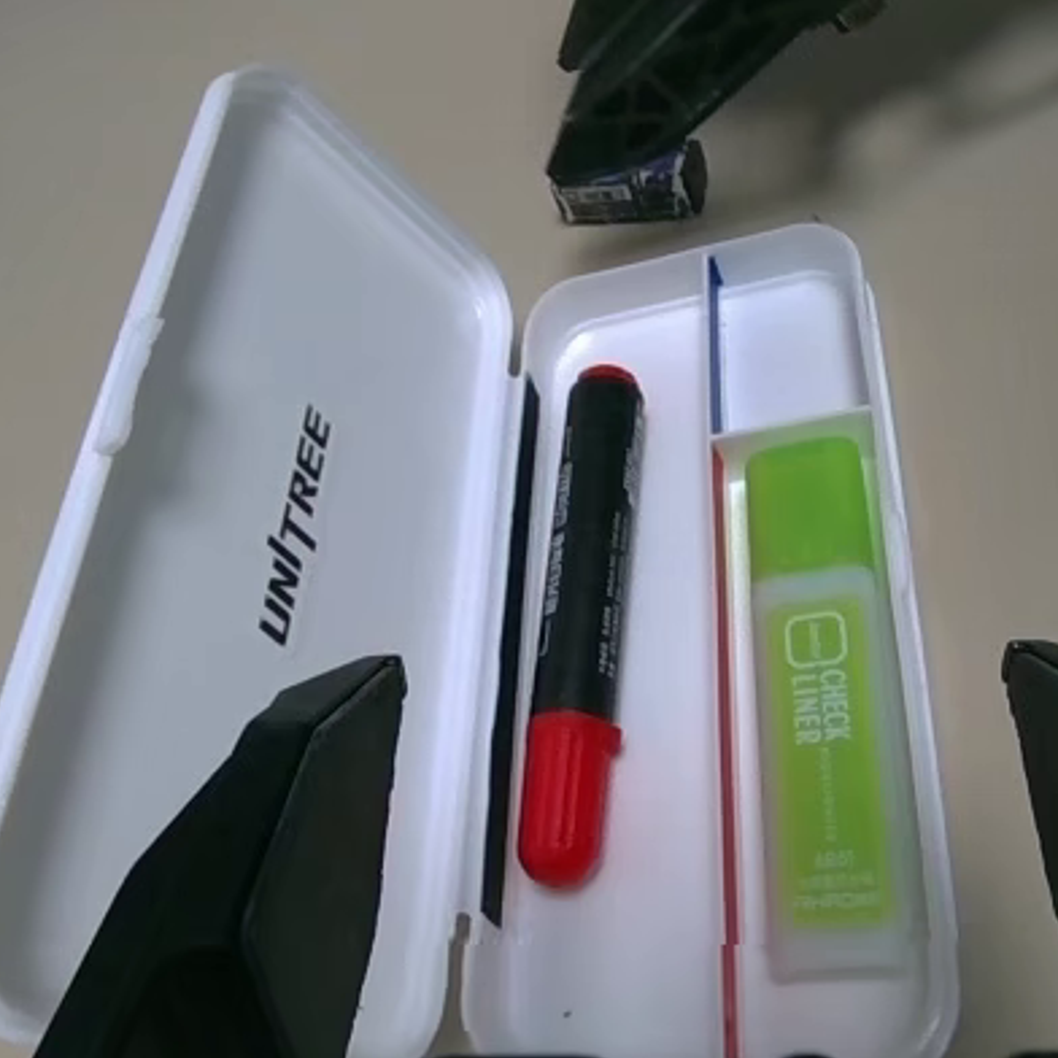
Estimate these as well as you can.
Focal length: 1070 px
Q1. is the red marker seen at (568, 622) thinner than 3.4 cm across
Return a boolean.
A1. true

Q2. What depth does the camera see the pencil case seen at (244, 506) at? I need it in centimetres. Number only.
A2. 19.1

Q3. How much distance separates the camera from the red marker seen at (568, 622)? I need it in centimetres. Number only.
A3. 21.7

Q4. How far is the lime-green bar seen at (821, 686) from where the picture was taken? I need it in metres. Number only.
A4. 0.196

